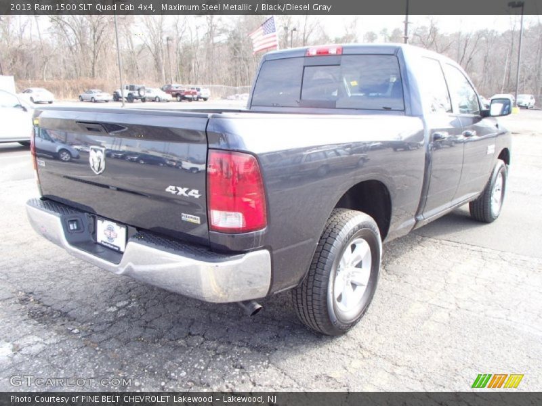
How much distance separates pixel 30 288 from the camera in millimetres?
3355

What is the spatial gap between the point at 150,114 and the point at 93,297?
175cm

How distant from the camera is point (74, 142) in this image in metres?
2.62

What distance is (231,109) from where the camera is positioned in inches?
167

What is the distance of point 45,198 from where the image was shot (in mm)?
3074

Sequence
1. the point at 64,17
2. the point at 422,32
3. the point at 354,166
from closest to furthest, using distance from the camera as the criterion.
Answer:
the point at 354,166 → the point at 64,17 → the point at 422,32

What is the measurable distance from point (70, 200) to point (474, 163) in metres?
3.73

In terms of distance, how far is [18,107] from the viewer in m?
11.0

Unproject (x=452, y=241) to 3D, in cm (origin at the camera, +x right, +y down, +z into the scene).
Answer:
(200, 43, 453)

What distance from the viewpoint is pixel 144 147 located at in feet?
7.21

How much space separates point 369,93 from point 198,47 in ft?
259

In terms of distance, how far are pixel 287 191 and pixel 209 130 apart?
0.50m

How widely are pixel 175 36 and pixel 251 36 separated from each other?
67219mm

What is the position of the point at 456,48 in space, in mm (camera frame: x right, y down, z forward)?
(34961, -29209, 77812)

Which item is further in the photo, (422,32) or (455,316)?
(422,32)

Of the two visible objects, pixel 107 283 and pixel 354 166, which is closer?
pixel 354 166

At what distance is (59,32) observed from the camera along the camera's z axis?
60.6 metres

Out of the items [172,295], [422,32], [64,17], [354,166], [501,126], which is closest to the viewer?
[354,166]

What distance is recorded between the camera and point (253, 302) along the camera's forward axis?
2.26 m

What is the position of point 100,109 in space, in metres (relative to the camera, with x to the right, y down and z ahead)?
(-1.01, -0.55, 2.44)

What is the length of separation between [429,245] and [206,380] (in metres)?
3.01

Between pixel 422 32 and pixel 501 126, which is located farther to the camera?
pixel 422 32

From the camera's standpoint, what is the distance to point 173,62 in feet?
247
